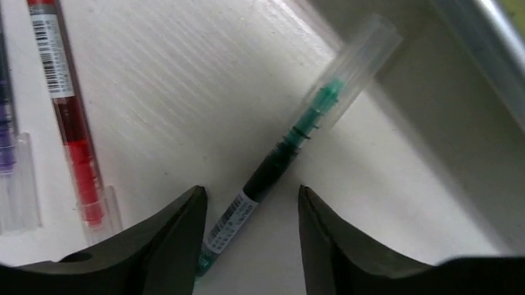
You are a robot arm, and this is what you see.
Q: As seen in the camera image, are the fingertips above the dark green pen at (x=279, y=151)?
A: No.
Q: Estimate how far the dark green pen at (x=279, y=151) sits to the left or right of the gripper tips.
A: 0.5 inches to the right.
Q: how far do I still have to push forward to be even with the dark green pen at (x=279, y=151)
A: Around 0.3 inches.
